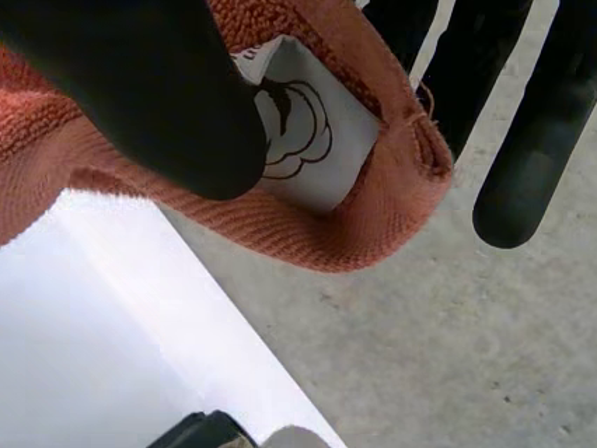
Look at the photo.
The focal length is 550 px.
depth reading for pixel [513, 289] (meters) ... 0.623
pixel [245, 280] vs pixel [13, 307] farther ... pixel [245, 280]
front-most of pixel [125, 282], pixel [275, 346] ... pixel [125, 282]
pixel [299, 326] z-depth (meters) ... 0.721
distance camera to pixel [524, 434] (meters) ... 0.642
